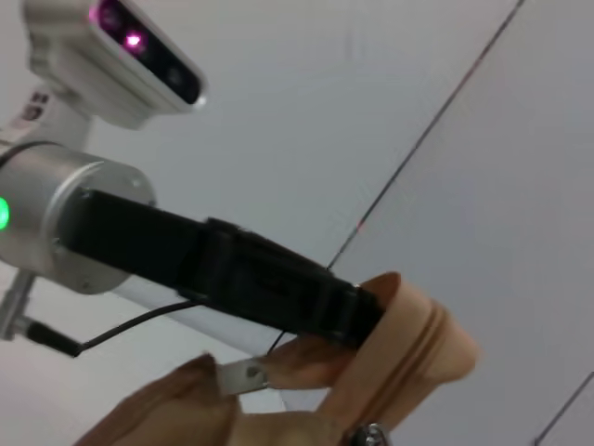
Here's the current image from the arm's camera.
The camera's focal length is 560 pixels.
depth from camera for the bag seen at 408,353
Depth: 7.4 inches.
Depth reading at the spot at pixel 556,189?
The depth is 23.5 inches.
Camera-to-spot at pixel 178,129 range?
Somewhere near 27.7 inches.
